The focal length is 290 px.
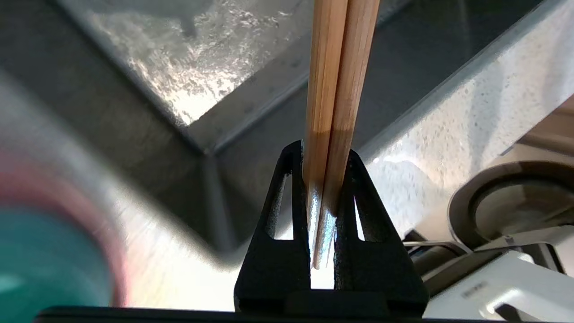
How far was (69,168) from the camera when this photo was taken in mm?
165

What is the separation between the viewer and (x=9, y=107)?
14.9 cm

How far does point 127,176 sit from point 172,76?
0.21m

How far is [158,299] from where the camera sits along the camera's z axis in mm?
215

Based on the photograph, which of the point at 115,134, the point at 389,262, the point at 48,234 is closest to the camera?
the point at 389,262

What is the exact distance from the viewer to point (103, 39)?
313mm

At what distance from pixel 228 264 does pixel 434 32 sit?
0.32 m

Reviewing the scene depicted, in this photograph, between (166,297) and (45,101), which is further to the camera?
(166,297)

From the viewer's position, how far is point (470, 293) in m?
0.36

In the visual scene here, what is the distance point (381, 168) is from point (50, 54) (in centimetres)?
26.3

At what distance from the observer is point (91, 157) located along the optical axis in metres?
0.17

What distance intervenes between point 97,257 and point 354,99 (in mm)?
168

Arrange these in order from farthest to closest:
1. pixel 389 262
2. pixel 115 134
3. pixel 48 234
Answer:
pixel 115 134 > pixel 48 234 > pixel 389 262

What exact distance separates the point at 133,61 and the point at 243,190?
201 mm

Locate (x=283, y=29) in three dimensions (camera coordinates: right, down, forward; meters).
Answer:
(-0.009, -0.182, 0.386)

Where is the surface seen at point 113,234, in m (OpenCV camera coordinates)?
(-0.113, 0.044, 0.184)

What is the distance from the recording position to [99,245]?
17.1 centimetres

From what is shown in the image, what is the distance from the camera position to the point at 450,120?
0.26m

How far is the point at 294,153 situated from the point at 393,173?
0.528 feet

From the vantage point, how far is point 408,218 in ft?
0.90

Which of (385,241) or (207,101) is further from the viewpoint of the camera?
(207,101)

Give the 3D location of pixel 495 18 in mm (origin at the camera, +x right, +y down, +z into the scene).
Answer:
(197, -142, 277)

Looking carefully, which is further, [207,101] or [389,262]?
[207,101]
